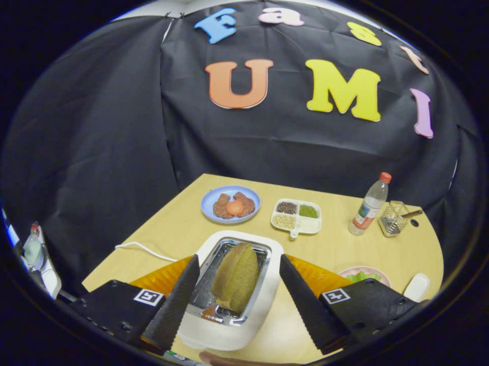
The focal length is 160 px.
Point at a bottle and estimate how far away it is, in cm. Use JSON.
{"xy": [376, 194], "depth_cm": 33.1}
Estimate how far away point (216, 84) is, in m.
0.605
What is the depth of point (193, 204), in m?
0.578
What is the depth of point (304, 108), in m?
0.594
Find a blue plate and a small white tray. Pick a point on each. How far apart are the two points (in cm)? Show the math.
Blue plate: at (229, 189), depth: about 62.2 cm
Small white tray: at (306, 224), depth: about 45.4 cm
Difference in the image plane: about 26.7 cm
Depth difference = 62.2 - 45.4 = 16.8 cm
Straight-line distance = sqrt(difference in the image plane^2 + depth difference^2) = sqrt(26.7^2 + 16.8^2) = 31.5 cm
